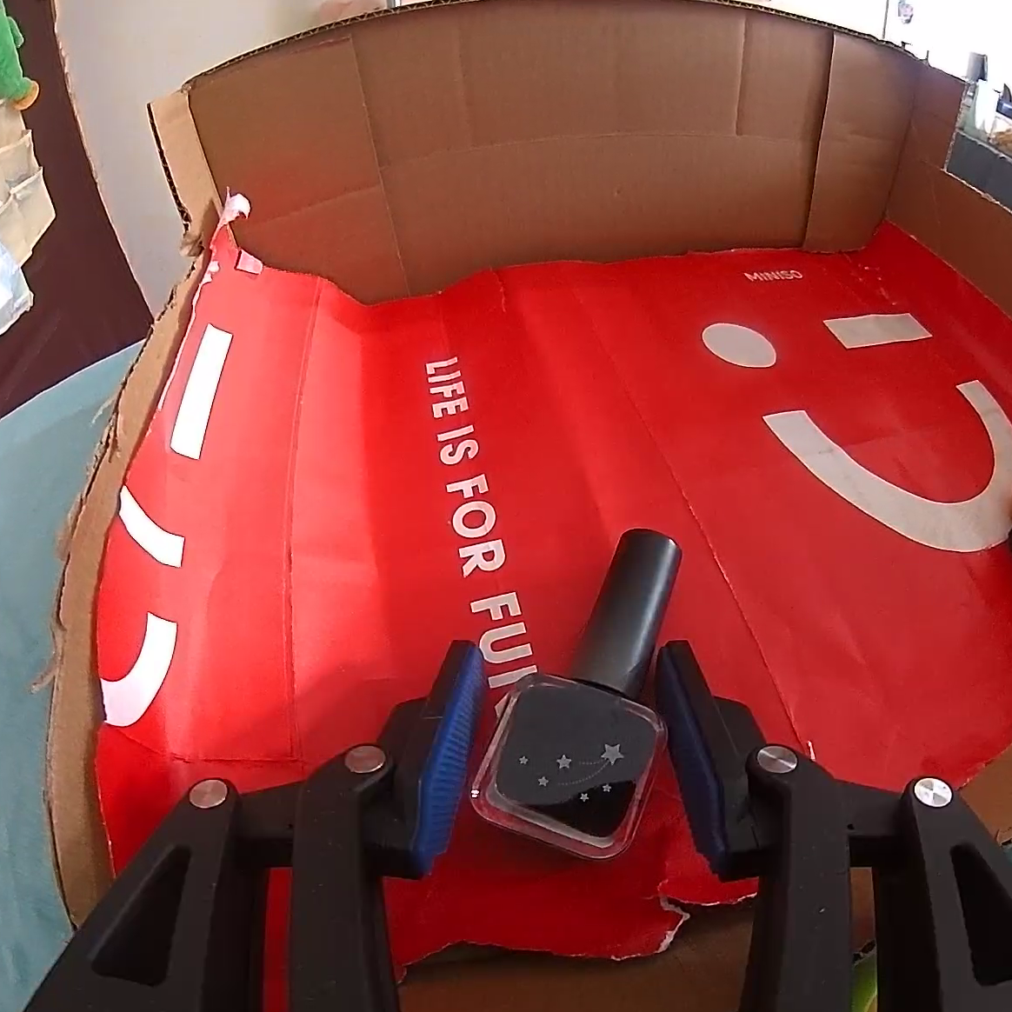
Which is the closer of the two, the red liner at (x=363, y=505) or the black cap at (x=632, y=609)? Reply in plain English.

It's the black cap.

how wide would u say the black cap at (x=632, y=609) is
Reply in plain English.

Something like 1.6 cm.

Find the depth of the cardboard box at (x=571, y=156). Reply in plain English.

Somewhere near 19.3 cm.

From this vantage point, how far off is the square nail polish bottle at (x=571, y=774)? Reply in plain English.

I'd estimate 9.5 cm.

